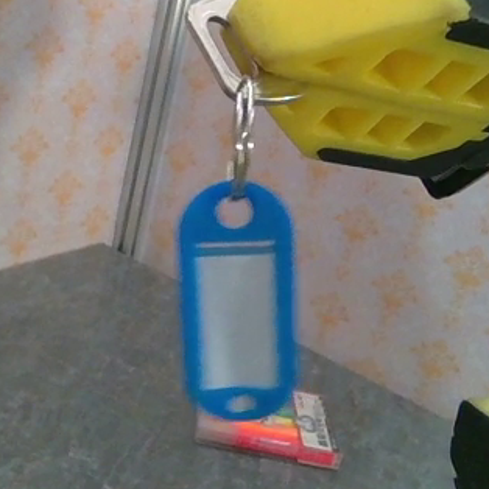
The span of the smooth blue plastic tag from edge to edge is 2 cm.
The estimated depth of the smooth blue plastic tag from the camera is 11 cm.
Measured along its longest side, the smooth blue plastic tag is about 4 cm.
